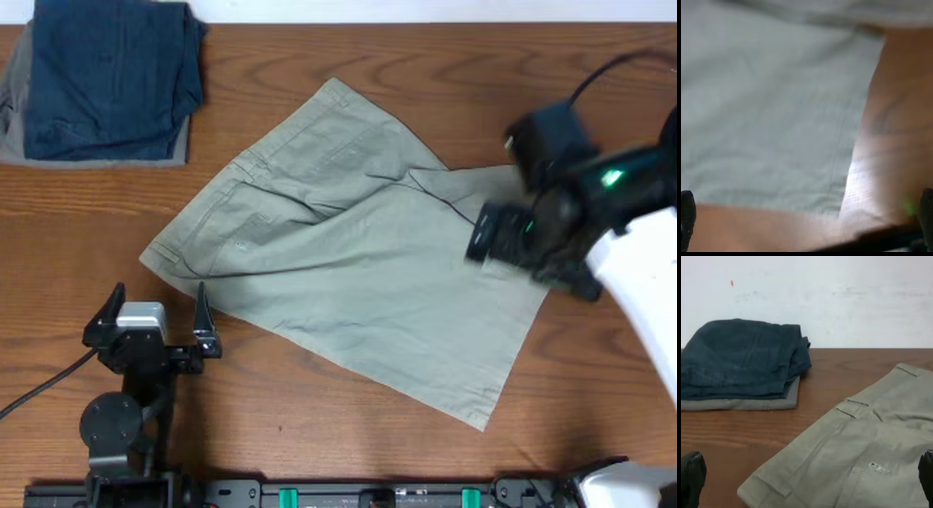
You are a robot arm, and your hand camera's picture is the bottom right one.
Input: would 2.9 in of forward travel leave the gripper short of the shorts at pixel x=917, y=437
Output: yes
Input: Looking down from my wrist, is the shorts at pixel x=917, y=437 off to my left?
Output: no
